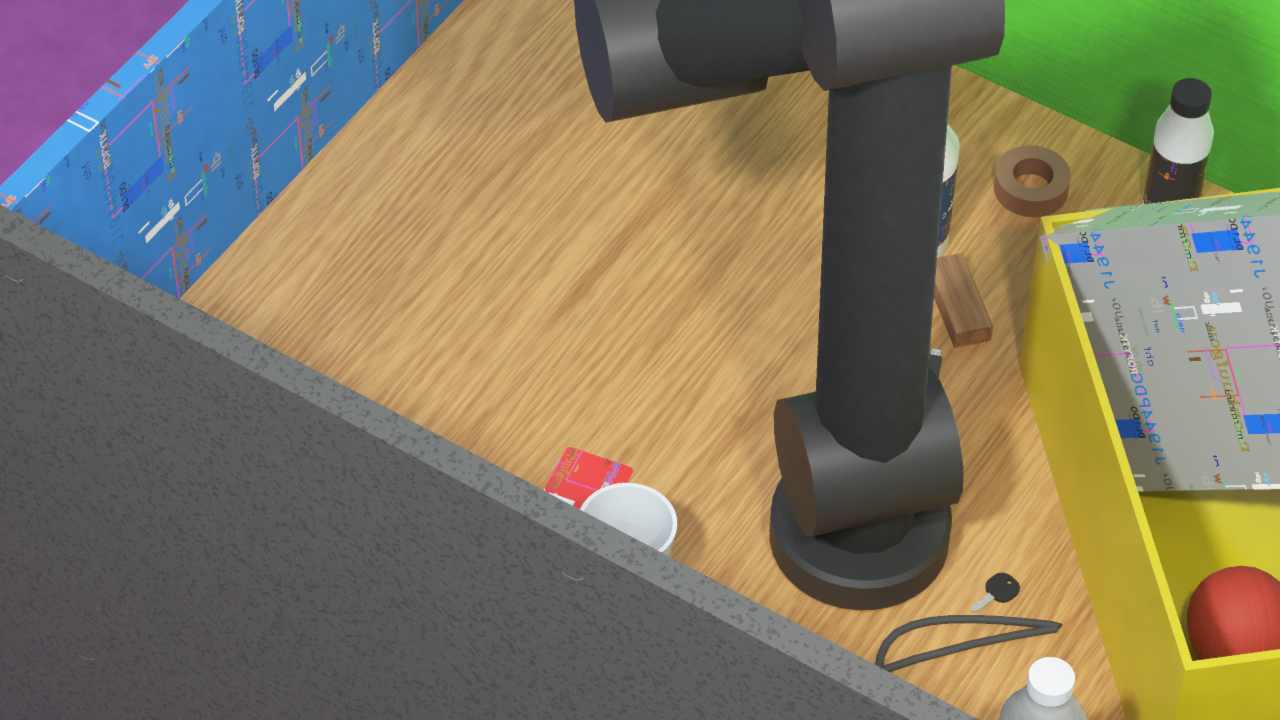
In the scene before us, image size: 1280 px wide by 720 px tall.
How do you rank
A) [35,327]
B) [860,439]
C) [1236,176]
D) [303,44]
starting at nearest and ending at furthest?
[35,327]
[860,439]
[303,44]
[1236,176]

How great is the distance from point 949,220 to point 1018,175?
10.2cm

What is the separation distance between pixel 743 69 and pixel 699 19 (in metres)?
0.04

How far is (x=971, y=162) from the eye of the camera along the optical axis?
2875 mm

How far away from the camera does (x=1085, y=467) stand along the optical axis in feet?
8.44

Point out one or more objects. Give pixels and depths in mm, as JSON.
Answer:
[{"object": "bottle", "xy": [1181, 145], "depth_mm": 2753}]

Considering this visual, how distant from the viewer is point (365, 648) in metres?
2.20

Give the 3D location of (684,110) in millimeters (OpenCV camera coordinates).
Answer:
(36, -201, 2907)

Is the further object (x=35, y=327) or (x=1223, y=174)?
(x=1223, y=174)

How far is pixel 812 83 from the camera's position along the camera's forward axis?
9.605 feet

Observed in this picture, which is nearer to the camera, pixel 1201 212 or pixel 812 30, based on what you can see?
pixel 812 30

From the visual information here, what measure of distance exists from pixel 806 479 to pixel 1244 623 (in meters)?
0.32

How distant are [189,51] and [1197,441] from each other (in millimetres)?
778

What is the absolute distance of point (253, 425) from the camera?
208.6cm

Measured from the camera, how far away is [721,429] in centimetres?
270.2

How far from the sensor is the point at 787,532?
2599mm

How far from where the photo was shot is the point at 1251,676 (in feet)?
7.82

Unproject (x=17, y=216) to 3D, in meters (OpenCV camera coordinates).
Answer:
(-0.364, -0.084, 2.115)
